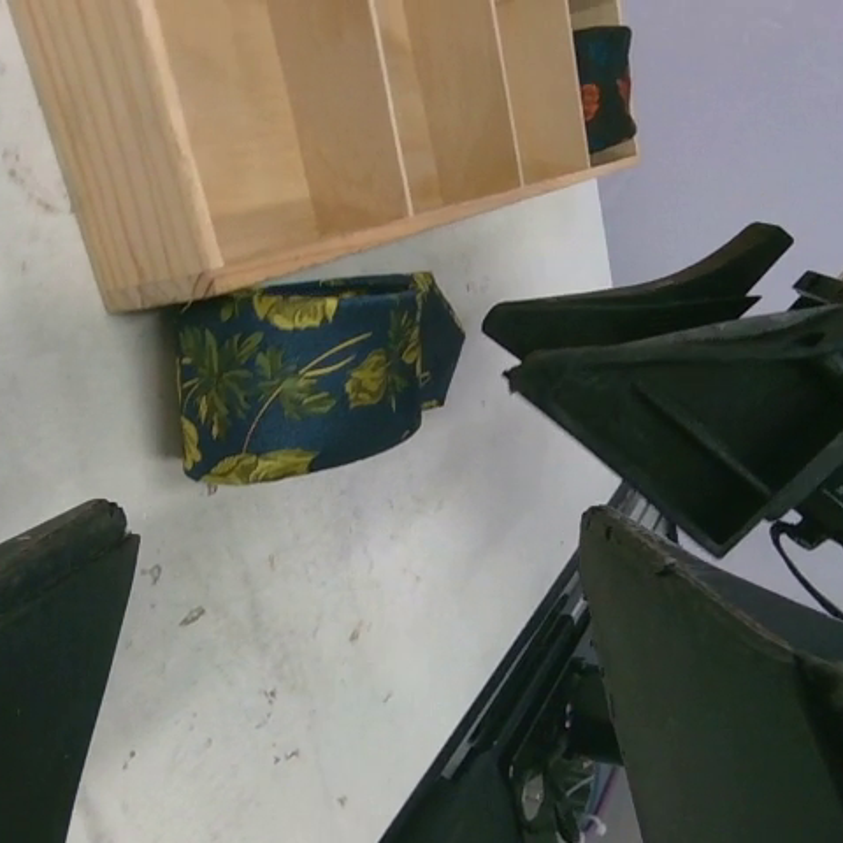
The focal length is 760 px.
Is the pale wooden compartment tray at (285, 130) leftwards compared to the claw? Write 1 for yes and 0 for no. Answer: 1
